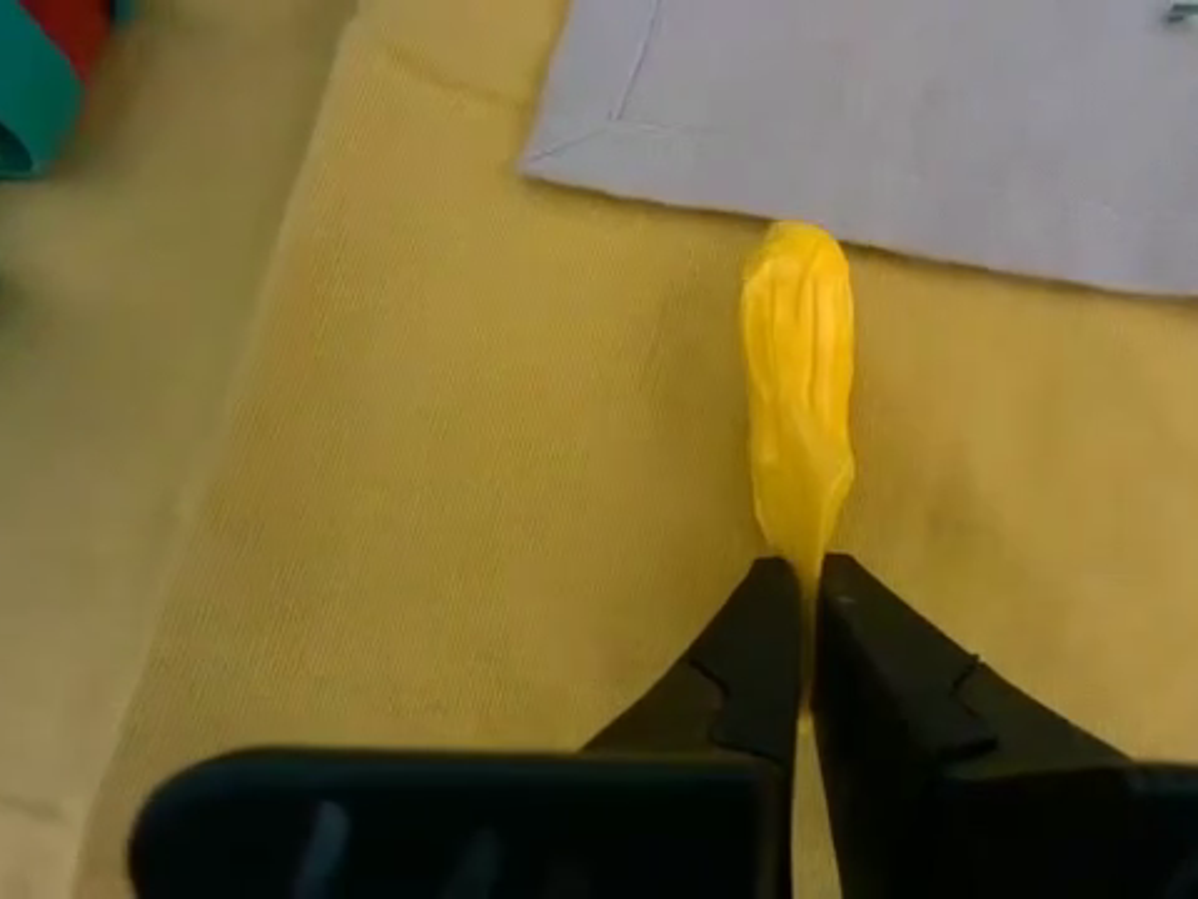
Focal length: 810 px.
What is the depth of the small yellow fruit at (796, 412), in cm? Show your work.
Actual size ≈ 1.3 cm
Edges: (749, 412), (849, 412)
Apparent size = 849 - 749 = 100 px
Depth = focal length * actual size / apparent size = 810 * 1.3 / 100 = 10.5 cm
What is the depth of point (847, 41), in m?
0.131
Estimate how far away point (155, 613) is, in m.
0.104
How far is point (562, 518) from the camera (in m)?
0.111
